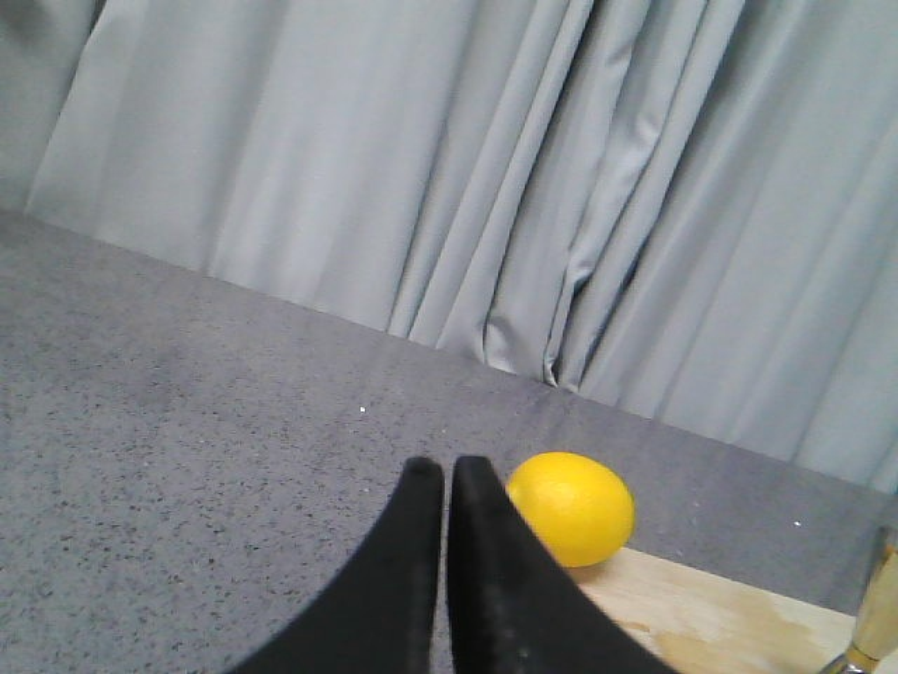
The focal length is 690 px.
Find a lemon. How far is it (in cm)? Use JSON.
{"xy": [571, 499], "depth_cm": 39.7}
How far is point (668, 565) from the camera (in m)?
0.476
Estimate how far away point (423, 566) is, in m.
0.078
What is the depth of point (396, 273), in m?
0.745
